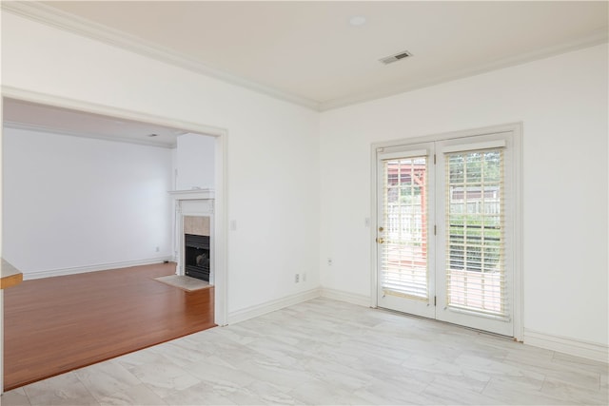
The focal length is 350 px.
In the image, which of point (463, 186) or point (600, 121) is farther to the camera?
point (463, 186)

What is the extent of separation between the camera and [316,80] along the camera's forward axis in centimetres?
420

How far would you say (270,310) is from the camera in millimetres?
4477

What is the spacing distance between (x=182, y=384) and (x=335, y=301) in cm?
263

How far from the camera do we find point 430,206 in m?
4.12

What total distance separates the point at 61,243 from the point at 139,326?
13.1 ft

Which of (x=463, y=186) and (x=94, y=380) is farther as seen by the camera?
(x=463, y=186)

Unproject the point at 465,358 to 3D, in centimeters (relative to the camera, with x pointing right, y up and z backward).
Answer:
(144, -139, -311)

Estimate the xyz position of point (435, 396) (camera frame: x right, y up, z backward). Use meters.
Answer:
(0.94, -1.39, -2.50)

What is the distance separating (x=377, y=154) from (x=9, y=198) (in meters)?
6.42

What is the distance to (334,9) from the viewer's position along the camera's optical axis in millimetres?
2682

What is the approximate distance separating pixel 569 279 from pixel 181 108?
411 centimetres

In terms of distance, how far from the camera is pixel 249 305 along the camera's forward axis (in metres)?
4.24

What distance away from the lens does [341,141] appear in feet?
16.5

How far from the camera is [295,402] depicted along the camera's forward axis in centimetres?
245

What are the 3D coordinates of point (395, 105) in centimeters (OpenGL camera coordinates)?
(116, 125, -445)

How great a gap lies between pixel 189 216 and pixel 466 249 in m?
5.18

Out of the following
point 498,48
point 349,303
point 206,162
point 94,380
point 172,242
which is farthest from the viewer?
point 172,242

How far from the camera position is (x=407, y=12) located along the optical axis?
2.72m

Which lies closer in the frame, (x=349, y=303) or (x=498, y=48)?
(x=498, y=48)

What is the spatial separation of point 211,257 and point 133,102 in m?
3.46

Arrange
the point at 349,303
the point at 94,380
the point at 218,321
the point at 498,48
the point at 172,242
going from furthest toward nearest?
the point at 172,242, the point at 349,303, the point at 218,321, the point at 498,48, the point at 94,380

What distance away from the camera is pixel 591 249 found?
313cm
